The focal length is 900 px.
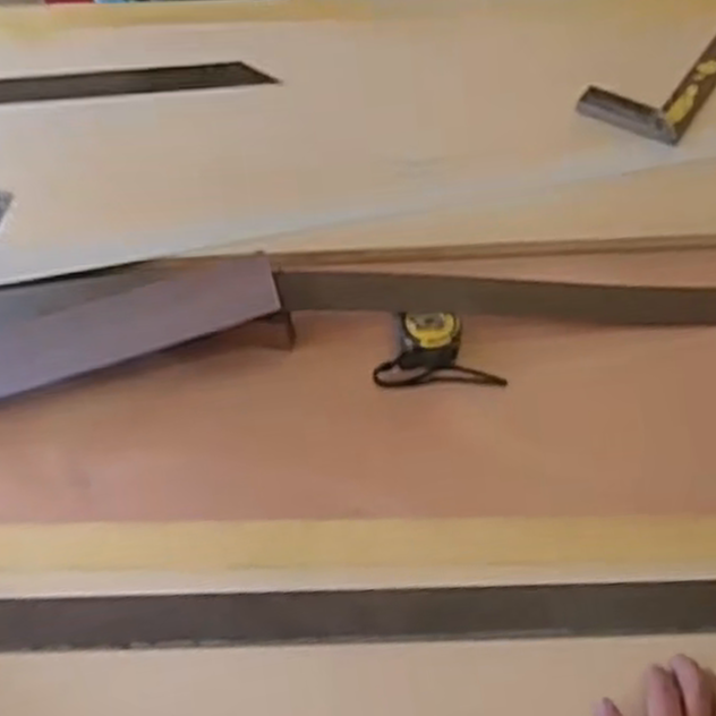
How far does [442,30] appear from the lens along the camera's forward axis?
4.044 ft

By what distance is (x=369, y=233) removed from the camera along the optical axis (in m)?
1.105

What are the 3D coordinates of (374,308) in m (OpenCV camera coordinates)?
(0.019, -0.048, 0.951)

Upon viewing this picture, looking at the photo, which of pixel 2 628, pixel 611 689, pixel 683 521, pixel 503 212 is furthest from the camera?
pixel 503 212

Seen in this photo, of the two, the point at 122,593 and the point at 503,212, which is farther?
the point at 503,212

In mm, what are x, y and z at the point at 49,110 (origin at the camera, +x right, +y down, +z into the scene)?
(-354, -280, 1146)

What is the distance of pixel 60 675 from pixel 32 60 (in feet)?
2.718

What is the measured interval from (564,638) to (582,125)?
0.650 m

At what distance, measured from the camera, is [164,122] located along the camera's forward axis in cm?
113.4

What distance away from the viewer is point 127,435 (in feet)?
2.866

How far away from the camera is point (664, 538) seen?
2.670ft

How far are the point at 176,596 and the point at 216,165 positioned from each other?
1.853ft

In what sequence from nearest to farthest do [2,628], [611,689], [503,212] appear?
[611,689] → [2,628] → [503,212]

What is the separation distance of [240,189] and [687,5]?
664mm

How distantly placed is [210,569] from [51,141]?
588mm

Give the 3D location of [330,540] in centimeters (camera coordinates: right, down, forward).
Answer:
(-2.4, 16.2, 78.6)

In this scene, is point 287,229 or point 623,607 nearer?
point 623,607

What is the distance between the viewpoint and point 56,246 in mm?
1030

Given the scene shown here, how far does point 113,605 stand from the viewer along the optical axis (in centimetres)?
73.1

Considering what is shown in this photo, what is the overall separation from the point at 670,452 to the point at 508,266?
0.857 feet

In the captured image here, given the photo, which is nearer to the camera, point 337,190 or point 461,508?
point 461,508

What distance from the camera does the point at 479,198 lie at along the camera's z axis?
3.601 ft

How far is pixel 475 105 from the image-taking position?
113.7cm
